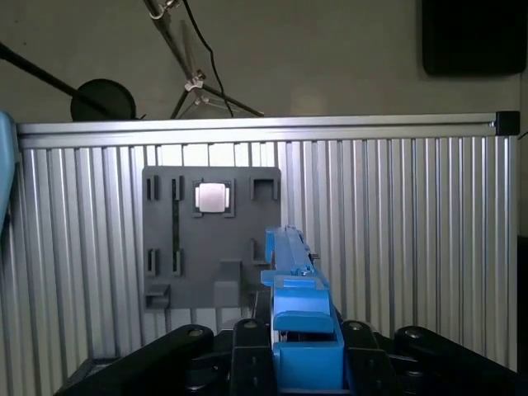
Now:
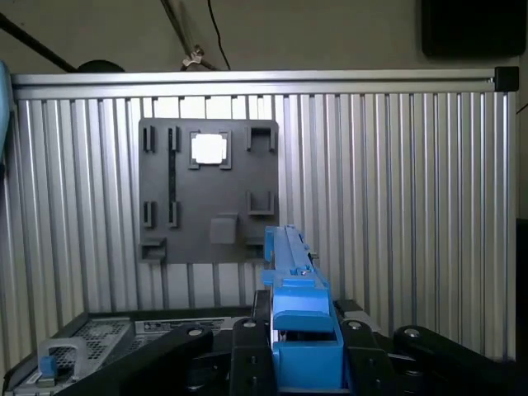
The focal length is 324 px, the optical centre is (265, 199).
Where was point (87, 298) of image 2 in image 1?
[92, 346]
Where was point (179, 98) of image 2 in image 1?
[182, 145]
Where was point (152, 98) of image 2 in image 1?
[155, 146]
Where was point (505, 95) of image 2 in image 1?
[506, 138]
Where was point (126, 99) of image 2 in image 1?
[130, 147]
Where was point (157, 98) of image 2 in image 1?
[160, 146]
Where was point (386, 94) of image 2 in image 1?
[388, 139]
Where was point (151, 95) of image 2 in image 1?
[154, 143]
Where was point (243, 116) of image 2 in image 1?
[246, 163]
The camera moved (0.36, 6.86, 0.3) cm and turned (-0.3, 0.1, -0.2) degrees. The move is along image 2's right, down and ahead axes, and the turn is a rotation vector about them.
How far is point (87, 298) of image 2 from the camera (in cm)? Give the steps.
In image 1: (92, 346)
Lens distortion: small
With the camera's turn undone = (92, 346) rotated by (0.3, -0.1, 0.2) degrees = (91, 343)
Parallax in y = 343 - 298 = 45 px
Pixels from centre = 343 - 199 = 144 px
Depth = (focal length × move down - pixels from centre × move ahead) / parallax = (324 × 6.86 - 144 × 0.3) / 45 = (2222.64 - 43.2) / 45 = 2179.44 / 45 = 48.4 cm
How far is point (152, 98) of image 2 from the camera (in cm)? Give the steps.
In image 1: (155, 146)
Lens distortion: small
With the camera's turn undone = (155, 146) rotated by (0.3, -0.1, 0.2) degrees = (154, 144)
Parallax in y = 144 - 98 = 46 px
Pixels from centre = 144 - 199 = -55 px
Depth = (focal length × move down - pixels from centre × move ahead) / parallax = (324 × 6.86 - (-55) × 0.3) / 46 = (2222.64 - (-16.5)) / 46 = 2239.14 / 46 = 48.7 cm
